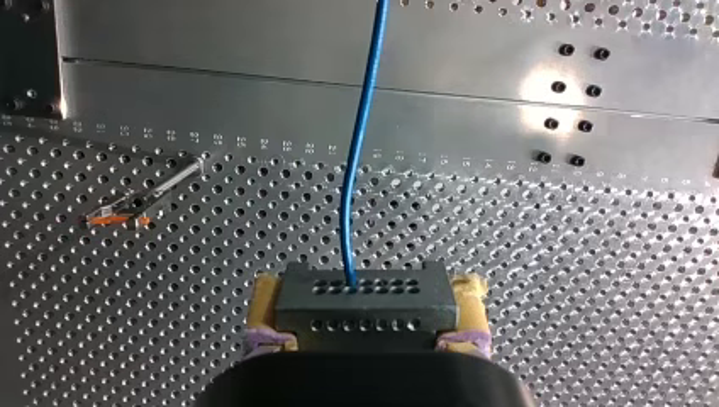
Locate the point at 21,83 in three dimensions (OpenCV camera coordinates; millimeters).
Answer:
(-282, -111, 424)

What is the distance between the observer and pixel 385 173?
18.06 inches

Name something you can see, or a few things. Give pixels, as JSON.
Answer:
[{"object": "dark connector block", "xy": [365, 311]}, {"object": "blue cable", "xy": [356, 144]}]

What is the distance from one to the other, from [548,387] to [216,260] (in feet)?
1.177

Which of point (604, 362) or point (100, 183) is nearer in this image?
point (100, 183)

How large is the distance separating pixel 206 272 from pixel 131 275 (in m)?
0.069

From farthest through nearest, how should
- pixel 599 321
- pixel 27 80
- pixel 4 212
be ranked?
pixel 599 321, pixel 4 212, pixel 27 80

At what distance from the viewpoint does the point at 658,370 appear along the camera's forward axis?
1.716 feet

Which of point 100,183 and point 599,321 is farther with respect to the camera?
point 599,321

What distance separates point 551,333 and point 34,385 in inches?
20.58

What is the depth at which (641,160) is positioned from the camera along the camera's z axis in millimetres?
455

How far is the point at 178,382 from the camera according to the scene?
1.702ft

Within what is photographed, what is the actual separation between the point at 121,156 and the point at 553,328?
0.436 meters

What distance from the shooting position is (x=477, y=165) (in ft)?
1.494

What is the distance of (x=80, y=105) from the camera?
435mm

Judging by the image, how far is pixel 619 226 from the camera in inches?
18.66

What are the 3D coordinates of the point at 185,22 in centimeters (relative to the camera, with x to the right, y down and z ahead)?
(-14.3, -15.8, 41.6)

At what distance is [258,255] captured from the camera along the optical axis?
48.0cm
